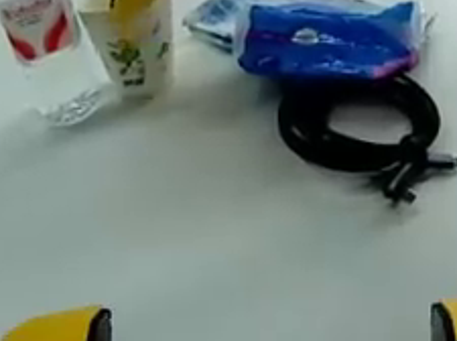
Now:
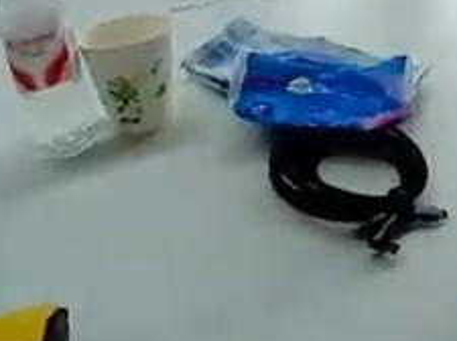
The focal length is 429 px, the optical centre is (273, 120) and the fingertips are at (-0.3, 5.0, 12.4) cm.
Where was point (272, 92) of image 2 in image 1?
[277, 44]
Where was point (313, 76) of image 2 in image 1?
[318, 26]
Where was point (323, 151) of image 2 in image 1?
[333, 100]
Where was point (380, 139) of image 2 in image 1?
[390, 86]
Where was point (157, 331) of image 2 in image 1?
[173, 299]
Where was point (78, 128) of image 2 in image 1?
[81, 95]
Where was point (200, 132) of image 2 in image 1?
[205, 89]
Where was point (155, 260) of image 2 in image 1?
[166, 224]
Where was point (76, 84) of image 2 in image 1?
[76, 49]
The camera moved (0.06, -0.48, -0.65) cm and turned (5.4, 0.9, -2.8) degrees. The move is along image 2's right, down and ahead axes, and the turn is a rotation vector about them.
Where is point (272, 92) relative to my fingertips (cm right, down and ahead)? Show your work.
Match in image 1: (277, 44)
Lens distortion: small
Without the rotation = (277, 44) rotated by (-5.4, -0.9, 2.8) degrees = (273, 85)
Parallax in y = 85 − 92 = -7 px, too small to triangulate
Depth by eye ≈ 32.4 cm
Right of the camera = (x − centre x) × depth / focal length = (272 − 273) × 32.4 / 429 = -0.1 cm
Down from the camera = (y − centre y) × depth / focal length = (92 − 120) × 32.4 / 429 = -2.1 cm
Offset = (right, down, depth) − fingertips = (-0.1, -2.1, 32.4) − (-0.3, 5.0, 12.4) = (0.2, -7.1, 20.0) cm
Would closing now pinch that exact spot? no
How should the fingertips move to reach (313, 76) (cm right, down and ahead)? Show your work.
Match in image 1: (318, 26)
Lens distortion: small
Without the rotation = (318, 26) rotated by (-5.4, -0.9, 2.8) degrees = (314, 70)
Parallax in y = 70 − 76 = -6 px, too small to triangulate
Depth by eye ≈ 33.6 cm
Right of the camera = (x − centre x) × depth / focal length = (313 − 273) × 33.6 / 429 = 3.1 cm
Down from the camera = (y − centre y) × depth / focal length = (76 − 120) × 33.6 / 429 = -3.4 cm
Offset = (right, down, depth) − fingertips = (3.1, -3.4, 33.6) − (-0.3, 5.0, 12.4) = (3.4, -8.4, 21.2) cm
Would closing now pinch that exact spot? no
